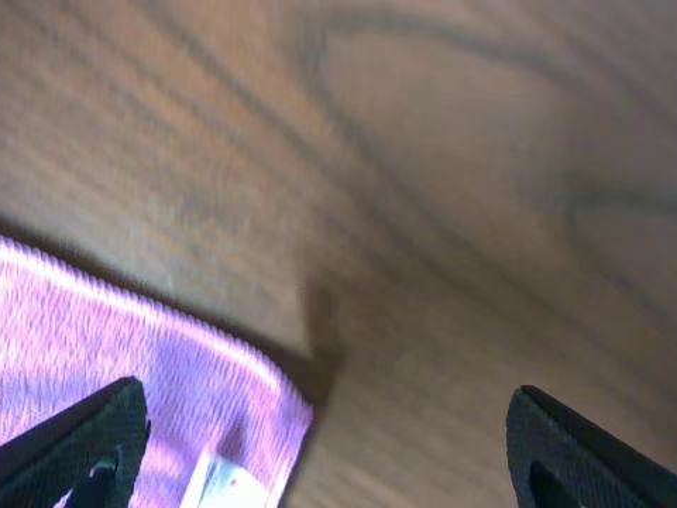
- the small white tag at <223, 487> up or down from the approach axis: Down.
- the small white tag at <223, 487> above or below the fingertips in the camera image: Below.
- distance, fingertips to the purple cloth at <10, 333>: 117 mm.
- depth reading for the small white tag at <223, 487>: 152 mm.
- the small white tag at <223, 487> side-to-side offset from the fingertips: 34 mm left.
